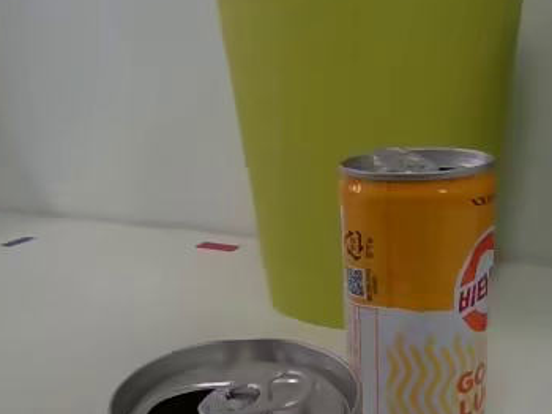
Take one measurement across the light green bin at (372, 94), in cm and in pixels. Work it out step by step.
True span ≈ 17.2 cm
Edge pixels: (242, 149), (511, 101)
Span in the image = √((511 - 242)² + (149 - 101)²) = 273 px
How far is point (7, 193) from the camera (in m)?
0.81
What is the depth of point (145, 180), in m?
0.69
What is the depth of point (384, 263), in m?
0.20
